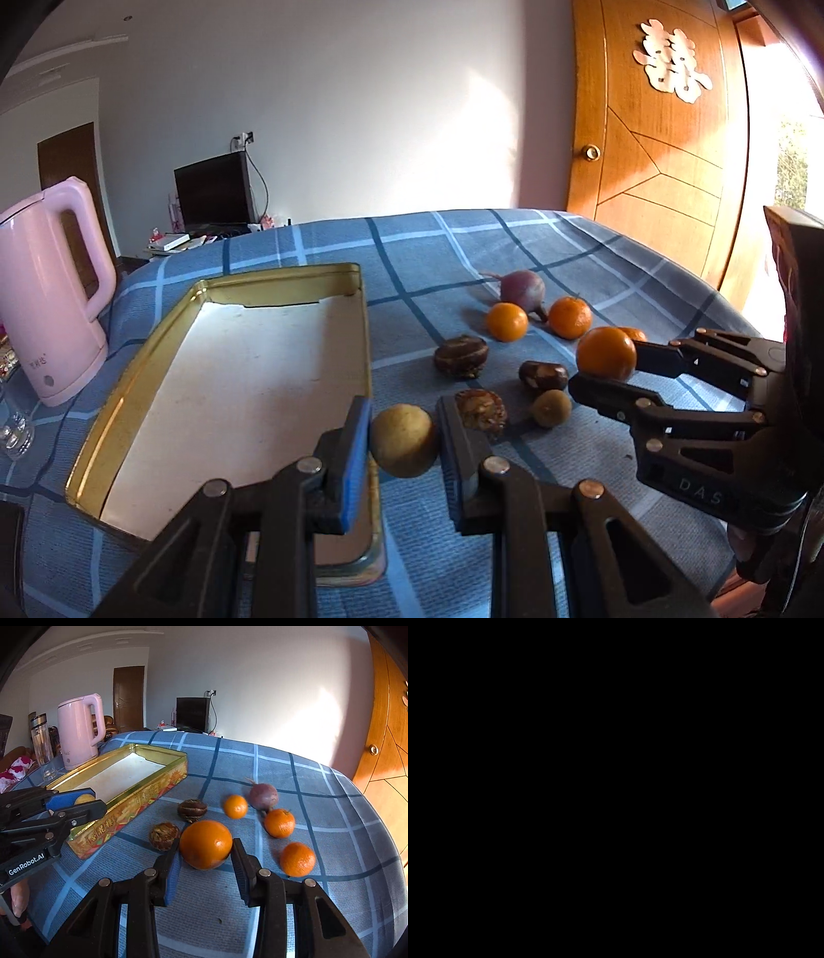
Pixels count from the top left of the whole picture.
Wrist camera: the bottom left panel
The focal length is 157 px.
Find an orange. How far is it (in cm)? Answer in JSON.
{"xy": [206, 843], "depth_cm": 9.6}
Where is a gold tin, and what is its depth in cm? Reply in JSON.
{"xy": [143, 795], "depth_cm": 23.4}
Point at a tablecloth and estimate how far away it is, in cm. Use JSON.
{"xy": [331, 818], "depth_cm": 24.4}
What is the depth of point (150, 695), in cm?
312.7
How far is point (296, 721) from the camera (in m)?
0.977
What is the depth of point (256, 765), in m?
0.369
